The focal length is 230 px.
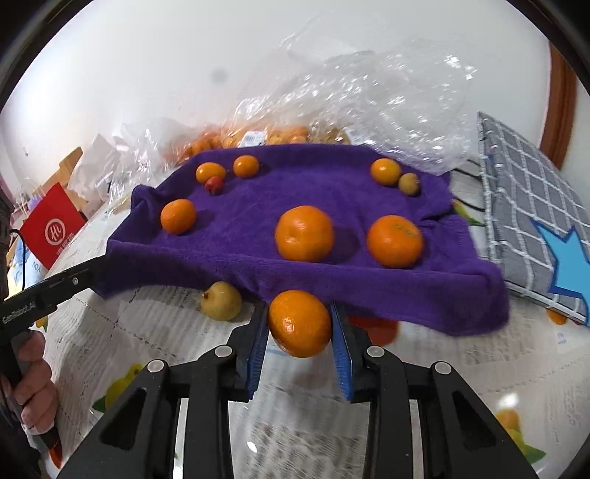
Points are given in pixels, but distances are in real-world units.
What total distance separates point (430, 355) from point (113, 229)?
1.329 feet

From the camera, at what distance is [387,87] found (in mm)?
244

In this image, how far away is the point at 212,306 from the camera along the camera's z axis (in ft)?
0.451

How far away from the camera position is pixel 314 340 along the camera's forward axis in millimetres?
101

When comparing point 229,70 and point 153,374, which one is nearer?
point 153,374

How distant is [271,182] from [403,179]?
159mm

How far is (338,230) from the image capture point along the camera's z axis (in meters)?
0.198

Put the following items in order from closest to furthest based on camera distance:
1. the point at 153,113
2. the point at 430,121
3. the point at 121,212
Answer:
the point at 430,121
the point at 121,212
the point at 153,113

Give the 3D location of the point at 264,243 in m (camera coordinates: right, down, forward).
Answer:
(-0.030, -0.006, 0.197)

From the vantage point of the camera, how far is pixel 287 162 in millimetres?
291

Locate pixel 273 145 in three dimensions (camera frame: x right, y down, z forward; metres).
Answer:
(-0.035, -0.144, 0.288)

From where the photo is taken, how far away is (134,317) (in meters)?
0.155

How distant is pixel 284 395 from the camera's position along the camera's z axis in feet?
0.368

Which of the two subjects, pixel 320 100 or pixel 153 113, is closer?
pixel 320 100

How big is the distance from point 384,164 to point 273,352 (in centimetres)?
22.3

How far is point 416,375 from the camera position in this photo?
67mm

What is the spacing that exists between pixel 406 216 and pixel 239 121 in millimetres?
353

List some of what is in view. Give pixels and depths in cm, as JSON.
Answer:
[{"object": "purple towel", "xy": [258, 206], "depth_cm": 23.9}, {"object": "mandarin", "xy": [299, 323], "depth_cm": 10.2}]
